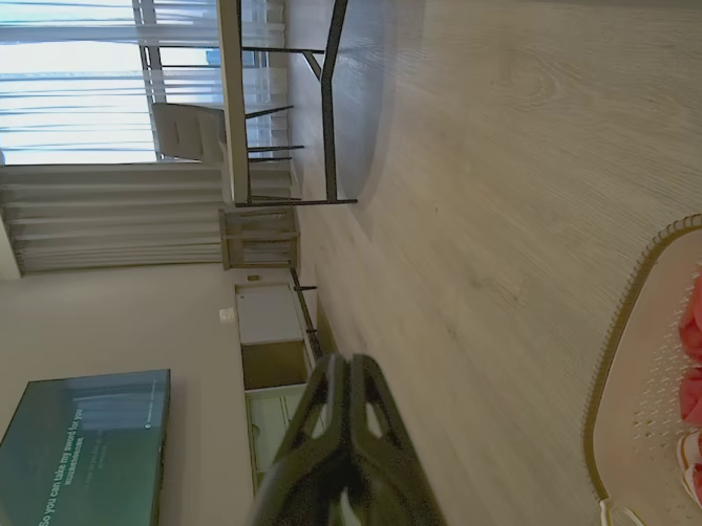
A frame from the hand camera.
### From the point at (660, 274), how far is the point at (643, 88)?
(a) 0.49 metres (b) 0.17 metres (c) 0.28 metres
c

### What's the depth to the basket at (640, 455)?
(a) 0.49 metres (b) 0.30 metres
a

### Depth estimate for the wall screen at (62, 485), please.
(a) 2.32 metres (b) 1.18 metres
a

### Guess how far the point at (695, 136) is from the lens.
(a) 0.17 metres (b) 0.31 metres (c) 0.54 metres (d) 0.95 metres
c

